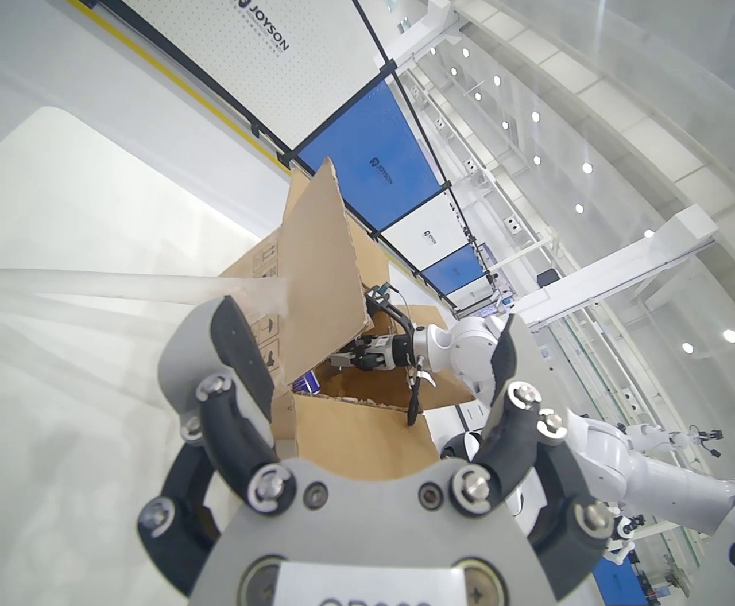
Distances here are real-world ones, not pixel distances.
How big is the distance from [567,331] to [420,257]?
452.8 centimetres

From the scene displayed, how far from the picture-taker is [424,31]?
5.112 metres

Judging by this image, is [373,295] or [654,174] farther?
[654,174]

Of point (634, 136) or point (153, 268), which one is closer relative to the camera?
point (153, 268)

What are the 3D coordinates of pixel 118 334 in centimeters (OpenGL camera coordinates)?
(-28.7, -3.5, -29.8)

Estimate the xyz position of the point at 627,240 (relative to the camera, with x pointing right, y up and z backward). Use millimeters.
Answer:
(4782, 1168, -4851)

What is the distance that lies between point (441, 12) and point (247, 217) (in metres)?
6.576

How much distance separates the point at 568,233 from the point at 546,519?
696.2 centimetres

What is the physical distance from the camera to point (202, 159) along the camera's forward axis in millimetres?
1490

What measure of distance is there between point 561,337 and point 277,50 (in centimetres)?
694.6

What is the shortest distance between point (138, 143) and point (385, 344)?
60.00 inches

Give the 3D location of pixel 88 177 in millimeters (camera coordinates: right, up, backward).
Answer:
(-379, 169, -340)

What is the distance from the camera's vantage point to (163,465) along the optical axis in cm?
27.7

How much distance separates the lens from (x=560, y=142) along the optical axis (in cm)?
537.6

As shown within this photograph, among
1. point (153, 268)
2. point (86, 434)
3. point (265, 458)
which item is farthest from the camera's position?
point (153, 268)

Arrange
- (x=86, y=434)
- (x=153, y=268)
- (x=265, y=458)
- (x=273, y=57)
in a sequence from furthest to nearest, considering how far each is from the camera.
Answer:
(x=273, y=57)
(x=153, y=268)
(x=86, y=434)
(x=265, y=458)

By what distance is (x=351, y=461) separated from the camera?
0.277m

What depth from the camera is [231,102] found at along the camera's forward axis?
1816mm

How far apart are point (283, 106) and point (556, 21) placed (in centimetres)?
586.0

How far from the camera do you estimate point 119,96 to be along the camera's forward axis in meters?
1.196

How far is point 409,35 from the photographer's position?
5166 millimetres

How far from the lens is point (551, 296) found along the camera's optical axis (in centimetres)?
502.5

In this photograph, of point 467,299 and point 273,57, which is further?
point 467,299
